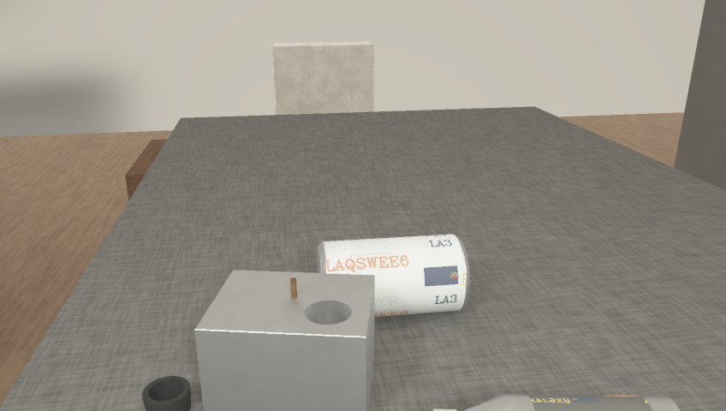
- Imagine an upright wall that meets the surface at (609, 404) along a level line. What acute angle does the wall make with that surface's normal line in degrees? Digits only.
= 1
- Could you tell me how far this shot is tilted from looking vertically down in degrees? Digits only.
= 70
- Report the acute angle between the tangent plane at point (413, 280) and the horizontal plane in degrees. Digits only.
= 70
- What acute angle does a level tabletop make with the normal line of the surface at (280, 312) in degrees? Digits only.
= 90
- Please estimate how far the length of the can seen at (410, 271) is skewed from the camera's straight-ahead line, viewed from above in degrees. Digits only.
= 82
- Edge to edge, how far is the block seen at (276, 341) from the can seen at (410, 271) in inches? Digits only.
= 1
